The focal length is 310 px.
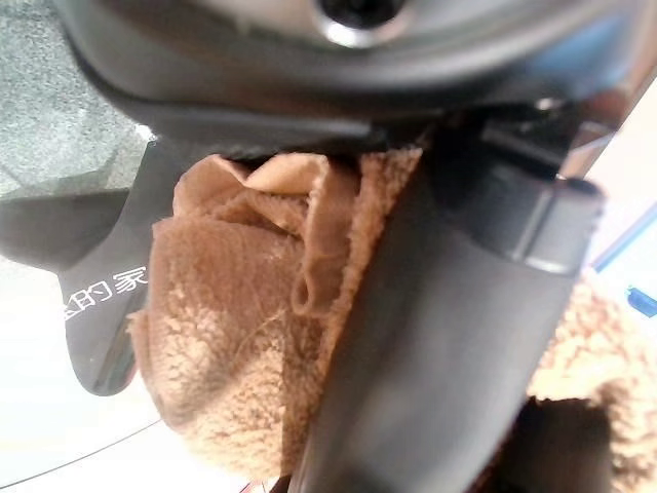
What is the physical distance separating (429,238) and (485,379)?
2.9cm

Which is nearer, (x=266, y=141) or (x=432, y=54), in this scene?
(x=432, y=54)

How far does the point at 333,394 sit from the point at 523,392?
4.1 cm

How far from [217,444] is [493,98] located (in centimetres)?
10.1

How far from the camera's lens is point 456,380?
0.06 meters

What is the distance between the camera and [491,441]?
64 mm

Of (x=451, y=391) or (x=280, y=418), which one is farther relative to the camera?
(x=280, y=418)

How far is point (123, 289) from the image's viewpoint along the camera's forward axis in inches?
10.96

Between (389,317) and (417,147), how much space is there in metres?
0.04

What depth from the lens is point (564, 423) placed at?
7.0cm

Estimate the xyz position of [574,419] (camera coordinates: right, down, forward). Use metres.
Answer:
(0.052, 0.036, 0.069)

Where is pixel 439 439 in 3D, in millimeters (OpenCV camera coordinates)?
(20, 37, 64)

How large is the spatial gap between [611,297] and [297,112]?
0.07 meters

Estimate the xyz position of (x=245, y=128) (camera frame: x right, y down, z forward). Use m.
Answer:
(-0.020, -0.028, 0.066)

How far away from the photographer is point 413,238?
63mm

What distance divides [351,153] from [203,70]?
3.3 centimetres

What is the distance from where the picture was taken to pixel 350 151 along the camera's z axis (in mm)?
71

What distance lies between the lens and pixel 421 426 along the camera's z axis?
65 millimetres

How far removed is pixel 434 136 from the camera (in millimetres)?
60

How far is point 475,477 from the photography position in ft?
0.22
